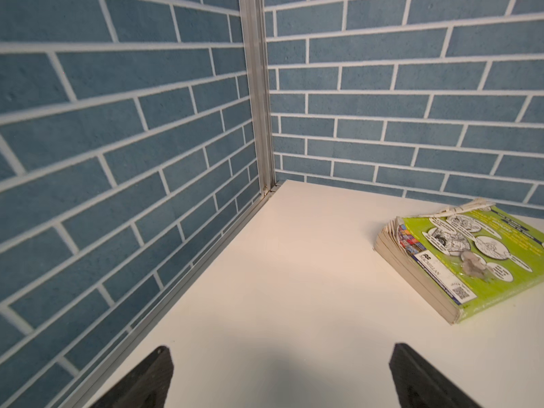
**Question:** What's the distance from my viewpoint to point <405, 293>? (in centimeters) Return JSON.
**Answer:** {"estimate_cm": 25.8}

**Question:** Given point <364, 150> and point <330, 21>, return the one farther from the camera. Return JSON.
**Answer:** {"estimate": "point <364, 150>"}

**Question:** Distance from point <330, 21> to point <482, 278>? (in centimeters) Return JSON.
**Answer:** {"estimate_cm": 40.8}

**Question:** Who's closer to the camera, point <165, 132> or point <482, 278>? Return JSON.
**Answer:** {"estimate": "point <482, 278>"}

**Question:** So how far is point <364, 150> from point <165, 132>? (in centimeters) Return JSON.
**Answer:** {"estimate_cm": 35.3}

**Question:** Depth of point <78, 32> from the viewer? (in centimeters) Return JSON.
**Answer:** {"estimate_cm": 21.8}

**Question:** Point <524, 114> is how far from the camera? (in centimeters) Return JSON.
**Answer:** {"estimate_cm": 32.6}

